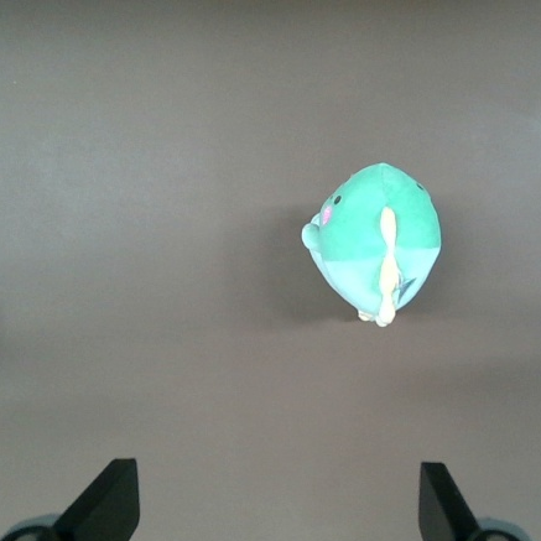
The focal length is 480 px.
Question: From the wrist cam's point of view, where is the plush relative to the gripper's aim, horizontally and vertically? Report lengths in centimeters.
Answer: right 5.6, then up 8.0

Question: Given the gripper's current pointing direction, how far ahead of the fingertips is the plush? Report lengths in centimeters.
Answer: 22.1

